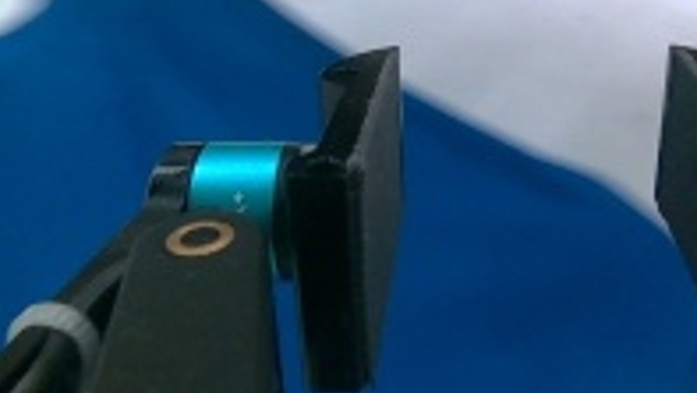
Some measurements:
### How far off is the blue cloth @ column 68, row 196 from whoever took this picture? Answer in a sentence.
It's roughly 0.213 m from the lens.

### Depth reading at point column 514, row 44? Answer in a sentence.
Point column 514, row 44 sits about 0.278 m away.

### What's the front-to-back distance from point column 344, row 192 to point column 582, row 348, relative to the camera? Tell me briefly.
Approximately 0.115 m.

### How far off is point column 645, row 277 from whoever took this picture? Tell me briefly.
Looks like 0.211 m.

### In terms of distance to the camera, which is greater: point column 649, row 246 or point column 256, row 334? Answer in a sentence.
That would be point column 649, row 246.

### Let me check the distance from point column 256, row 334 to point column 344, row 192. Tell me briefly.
roughly 0.022 m

